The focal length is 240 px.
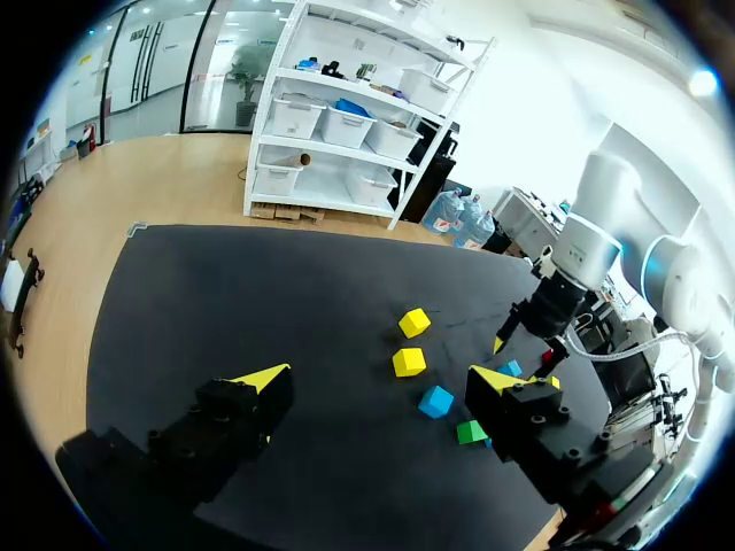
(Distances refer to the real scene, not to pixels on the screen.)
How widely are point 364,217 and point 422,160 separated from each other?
2.096 ft

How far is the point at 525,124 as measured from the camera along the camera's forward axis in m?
1.757

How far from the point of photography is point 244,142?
2.005 meters

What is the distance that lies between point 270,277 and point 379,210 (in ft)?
4.975

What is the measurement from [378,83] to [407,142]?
1.857 ft

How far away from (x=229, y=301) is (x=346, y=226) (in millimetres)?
1482

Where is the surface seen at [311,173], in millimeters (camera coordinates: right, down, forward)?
(-510, -817, 1675)

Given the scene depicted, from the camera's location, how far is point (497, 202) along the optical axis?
2.487 metres

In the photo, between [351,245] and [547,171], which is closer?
[351,245]

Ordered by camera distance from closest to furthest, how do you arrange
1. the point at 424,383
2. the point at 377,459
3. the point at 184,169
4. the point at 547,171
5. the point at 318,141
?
the point at 377,459
the point at 424,383
the point at 318,141
the point at 184,169
the point at 547,171

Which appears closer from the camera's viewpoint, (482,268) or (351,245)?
(351,245)

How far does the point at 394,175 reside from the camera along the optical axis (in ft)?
5.971

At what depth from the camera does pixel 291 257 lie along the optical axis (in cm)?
36.5

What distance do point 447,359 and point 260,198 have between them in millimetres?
1456

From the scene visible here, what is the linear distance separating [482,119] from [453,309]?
2.155 m

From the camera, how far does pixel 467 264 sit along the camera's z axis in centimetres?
58.0

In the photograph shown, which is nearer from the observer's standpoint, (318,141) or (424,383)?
(424,383)

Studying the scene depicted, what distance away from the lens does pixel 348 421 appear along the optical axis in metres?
0.240

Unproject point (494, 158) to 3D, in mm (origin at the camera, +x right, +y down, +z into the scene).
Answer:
(1189, -1250, 2050)

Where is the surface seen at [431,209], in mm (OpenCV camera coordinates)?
(477, -645, 2090)

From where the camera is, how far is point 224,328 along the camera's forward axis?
0.248 meters

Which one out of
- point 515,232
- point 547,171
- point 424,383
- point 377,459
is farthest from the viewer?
point 515,232

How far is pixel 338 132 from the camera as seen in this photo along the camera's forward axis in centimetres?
118.8
